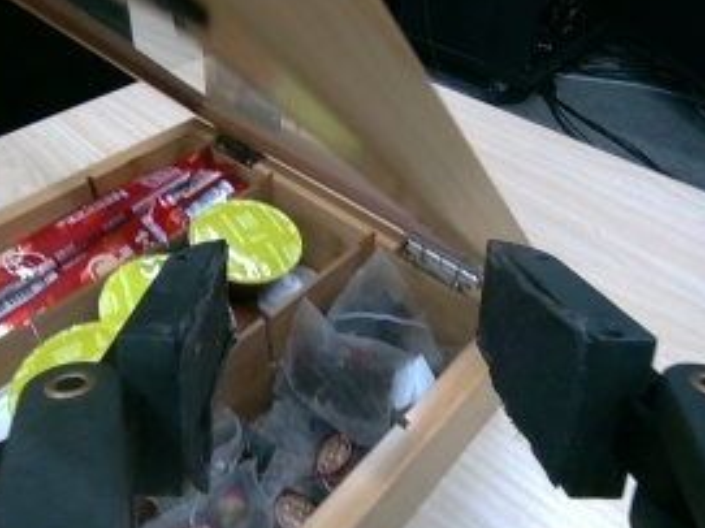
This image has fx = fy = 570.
(1) Could you estimate how much farther the point at (597, 9) is from the camera than the point at (136, 355)? (Unit: cm) Round it. Format: JSON
Solution: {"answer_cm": 189}
(2) Could you check which is nearer to the camera, the point at (308, 500) or the point at (628, 453)? Format: JSON
Solution: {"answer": "point at (628, 453)"}
(3) How long would a straight line from the point at (597, 9) to the point at (641, 427) be? (Unit: cm) Round it. Format: JSON
Solution: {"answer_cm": 223}
(4) Report the point-to-point distance between the point at (308, 500) and the point at (628, 453). (Unit: cm) Round it. Format: JSON
Solution: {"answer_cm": 16}
(5) Depth estimate for the point at (529, 357), please. (Unit: cm) Round it. Format: JSON
Solution: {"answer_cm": 8}
(6) Which of the two, the point at (378, 331) or the point at (641, 427), is further from the camera? Format: JSON
Solution: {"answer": "point at (378, 331)"}
